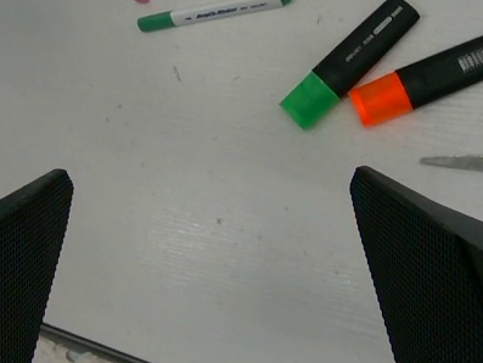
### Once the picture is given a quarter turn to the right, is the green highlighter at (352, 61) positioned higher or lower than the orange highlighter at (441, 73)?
Higher

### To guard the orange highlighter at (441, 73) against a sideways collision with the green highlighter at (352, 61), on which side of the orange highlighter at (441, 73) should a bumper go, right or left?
Left

